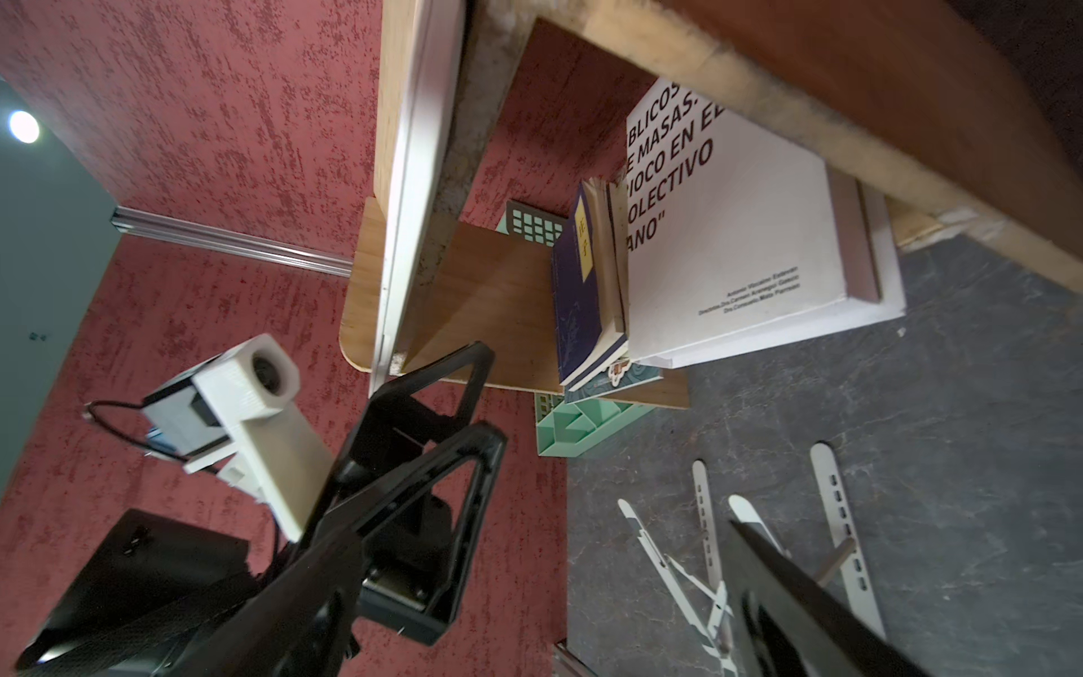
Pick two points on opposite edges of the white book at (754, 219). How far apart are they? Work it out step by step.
Actual size ≈ 16.3 cm
Opposite edges: (628, 223), (863, 217)
Size in pixels = √((863 − 628)² + (223 − 217)²) = 235 px
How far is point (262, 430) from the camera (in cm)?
18.1
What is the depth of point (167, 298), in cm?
73.5
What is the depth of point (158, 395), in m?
0.16
